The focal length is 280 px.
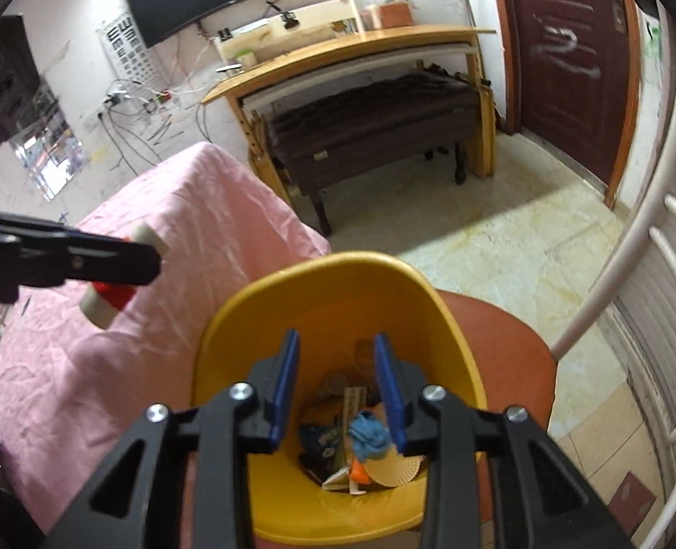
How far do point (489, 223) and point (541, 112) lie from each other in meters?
0.929

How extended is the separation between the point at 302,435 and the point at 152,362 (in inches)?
10.57

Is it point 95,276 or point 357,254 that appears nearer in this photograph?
point 95,276

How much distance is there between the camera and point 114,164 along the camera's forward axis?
122.4cm

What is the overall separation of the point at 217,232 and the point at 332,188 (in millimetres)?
1226

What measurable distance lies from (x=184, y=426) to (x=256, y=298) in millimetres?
197

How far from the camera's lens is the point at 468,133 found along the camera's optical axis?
974mm

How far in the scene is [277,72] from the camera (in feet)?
2.302

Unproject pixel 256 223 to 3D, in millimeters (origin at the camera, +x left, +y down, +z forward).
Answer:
(99, -62, 330)

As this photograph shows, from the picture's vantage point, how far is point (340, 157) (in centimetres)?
92.0

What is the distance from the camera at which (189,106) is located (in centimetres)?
117.5

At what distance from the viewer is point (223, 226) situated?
27.3 centimetres

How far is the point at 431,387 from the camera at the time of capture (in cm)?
7.8

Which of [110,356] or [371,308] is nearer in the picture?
[110,356]

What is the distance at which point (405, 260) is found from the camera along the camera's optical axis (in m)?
1.026

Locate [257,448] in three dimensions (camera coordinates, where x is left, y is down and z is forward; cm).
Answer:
(2.2, 4.7, 6.4)

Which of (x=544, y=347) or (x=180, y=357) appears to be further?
(x=544, y=347)
